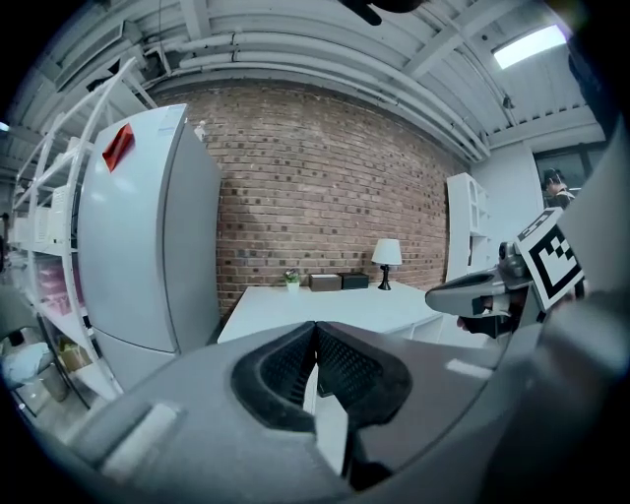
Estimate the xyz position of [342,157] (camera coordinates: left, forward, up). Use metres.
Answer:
(-0.204, 1.059, 0.733)

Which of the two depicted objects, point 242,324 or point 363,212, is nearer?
point 242,324

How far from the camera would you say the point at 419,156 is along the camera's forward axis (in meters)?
1.299

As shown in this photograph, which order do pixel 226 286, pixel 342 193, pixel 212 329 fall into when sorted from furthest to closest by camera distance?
pixel 342 193, pixel 226 286, pixel 212 329

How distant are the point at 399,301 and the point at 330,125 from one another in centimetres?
140.6

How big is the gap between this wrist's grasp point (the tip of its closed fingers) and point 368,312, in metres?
0.657

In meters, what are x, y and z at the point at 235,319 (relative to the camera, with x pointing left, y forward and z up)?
(0.323, 0.524, -0.281)

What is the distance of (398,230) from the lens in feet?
4.055

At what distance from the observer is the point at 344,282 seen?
3.193 ft

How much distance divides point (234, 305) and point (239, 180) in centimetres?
85.4

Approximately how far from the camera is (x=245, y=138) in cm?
86.3

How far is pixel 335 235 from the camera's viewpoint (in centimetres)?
108.0

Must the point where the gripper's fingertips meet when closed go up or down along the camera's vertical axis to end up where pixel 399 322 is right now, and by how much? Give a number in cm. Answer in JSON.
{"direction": "down", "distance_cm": 26.8}

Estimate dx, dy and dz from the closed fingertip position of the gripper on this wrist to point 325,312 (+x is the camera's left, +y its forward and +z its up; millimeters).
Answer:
(-34, 548, -239)

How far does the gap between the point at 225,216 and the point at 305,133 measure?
33.43 inches

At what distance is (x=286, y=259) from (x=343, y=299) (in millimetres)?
453

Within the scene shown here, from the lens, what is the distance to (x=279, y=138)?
3.036ft

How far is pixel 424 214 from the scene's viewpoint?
4.369ft

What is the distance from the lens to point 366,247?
1.156 meters

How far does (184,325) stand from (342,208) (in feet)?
3.715

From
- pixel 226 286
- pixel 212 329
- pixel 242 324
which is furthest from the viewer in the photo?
pixel 226 286

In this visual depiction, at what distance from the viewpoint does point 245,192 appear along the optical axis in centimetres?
89.9

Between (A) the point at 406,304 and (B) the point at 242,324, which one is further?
(A) the point at 406,304

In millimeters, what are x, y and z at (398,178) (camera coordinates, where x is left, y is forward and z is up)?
(-766, 1216, 666)

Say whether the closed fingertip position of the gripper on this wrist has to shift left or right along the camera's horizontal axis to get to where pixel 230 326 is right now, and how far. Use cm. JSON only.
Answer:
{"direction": "left", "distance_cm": 32.2}

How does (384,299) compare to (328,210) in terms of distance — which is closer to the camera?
(384,299)

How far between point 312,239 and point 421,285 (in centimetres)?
128.8
